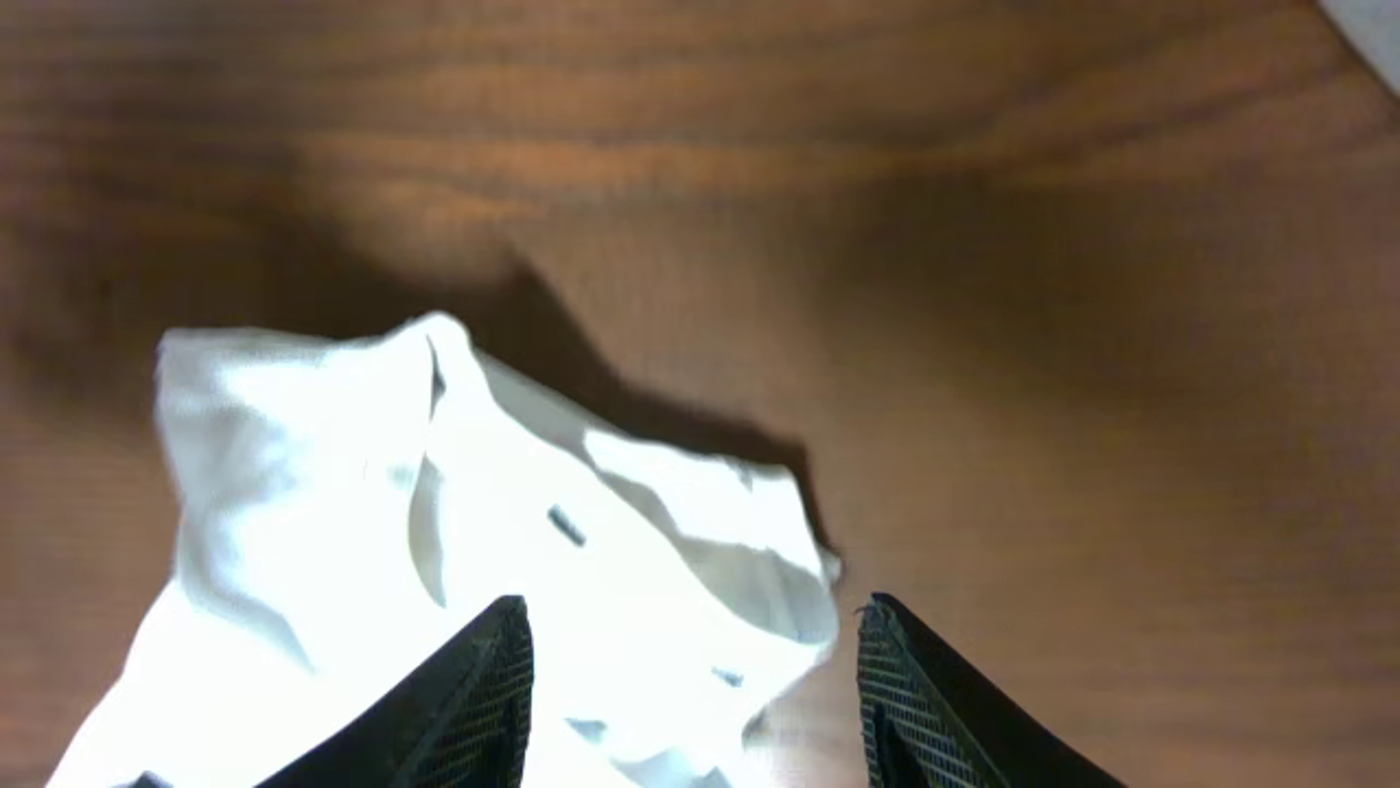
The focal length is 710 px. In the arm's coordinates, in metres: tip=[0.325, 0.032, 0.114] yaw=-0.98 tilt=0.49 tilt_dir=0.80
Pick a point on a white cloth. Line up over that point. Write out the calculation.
White cloth: pixel (659, 603)
Where the gripper would land: (738, 530)
Error right in the image ≈ -0.020 m
Error up in the image ≈ -0.018 m
Image right, in the arm's axes = (cos(yaw), sin(yaw)) = (cos(-0.98), sin(-0.98)) = (0.557, -0.830)
Image up, in the arm's axes = (-sin(yaw), cos(yaw)) = (0.830, 0.557)
Move = error right × image right + error up × image up = -0.020 × (0.557, -0.830) + (-0.018) × (0.830, 0.557) = (-0.026, 0.007) m
New position = tip + move = (0.325, 0.032) + (-0.026, 0.007) = (0.299, 0.039) m
Length of the move = √((-0.026)² + 0.007²) = 0.027 m
Lined up before the move (within 0.02 m)? 0.027 ≥ 0.02, so no
